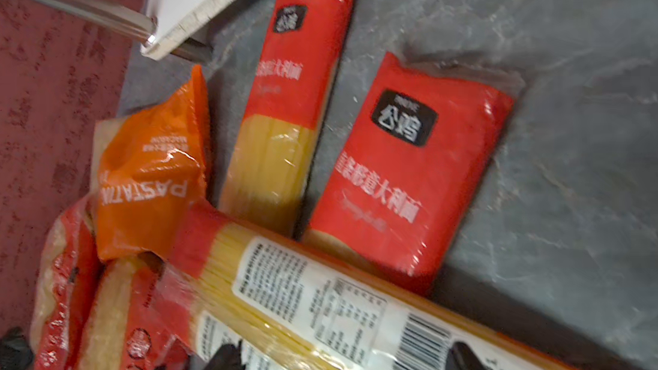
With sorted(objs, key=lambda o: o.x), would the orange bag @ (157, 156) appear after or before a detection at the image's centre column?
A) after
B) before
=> B) before
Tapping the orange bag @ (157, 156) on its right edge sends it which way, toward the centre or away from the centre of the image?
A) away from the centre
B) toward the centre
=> A) away from the centre
